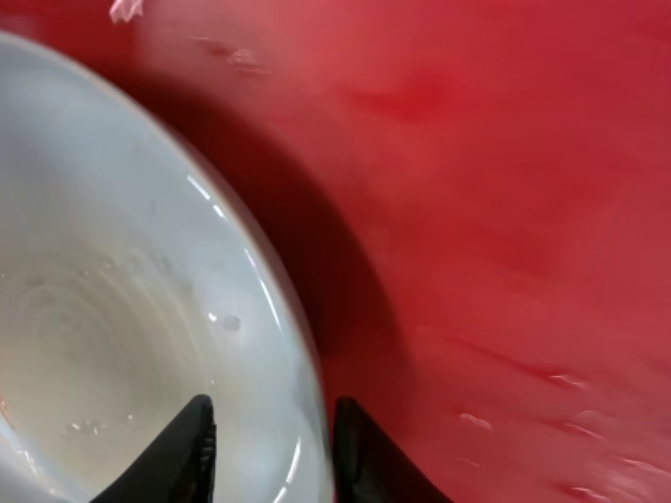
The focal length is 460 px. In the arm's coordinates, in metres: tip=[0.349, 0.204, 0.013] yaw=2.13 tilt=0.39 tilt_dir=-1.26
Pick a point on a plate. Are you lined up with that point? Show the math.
Plate: pixel (83, 280)
Going straight down, the gripper lands at: (291, 386)
Offset right in the picture: about -0.063 m
Offset up in the picture: about 0.015 m
Picture right, in the arm's axes = (cos(yaw), sin(yaw)) = (cos(2.13), sin(2.13)) = (-0.531, 0.848)
Picture up, in the arm's axes = (-sin(yaw), cos(yaw)) = (-0.848, -0.531)
Move = offset right * picture right + offset up * picture up = -0.063 * (-0.531, 0.848) + 0.015 * (-0.848, -0.531) = (0.021, -0.061) m
New position = tip + move = (0.349, 0.204) + (0.021, -0.061) = (0.370, 0.143) m
Distance to move = sqrt(0.021^2 + (-0.061)^2) = 0.065 m
Lined up (within 0.02 m)? 0.065 >= 0.02, so no
